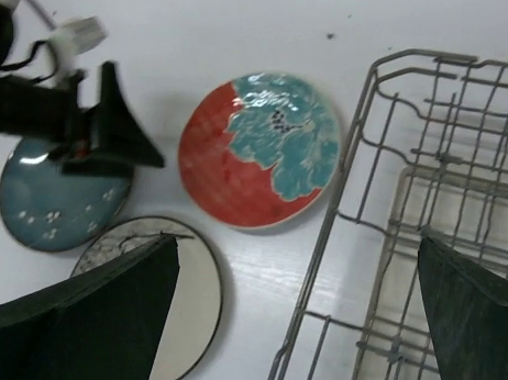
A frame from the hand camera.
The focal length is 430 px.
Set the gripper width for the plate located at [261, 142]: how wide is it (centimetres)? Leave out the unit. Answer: 21
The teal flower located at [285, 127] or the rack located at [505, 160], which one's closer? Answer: rack
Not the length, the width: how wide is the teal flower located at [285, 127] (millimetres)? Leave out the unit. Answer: 122
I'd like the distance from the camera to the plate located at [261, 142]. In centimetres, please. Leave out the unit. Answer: 57
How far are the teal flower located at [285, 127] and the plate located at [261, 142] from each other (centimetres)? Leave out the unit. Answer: 4
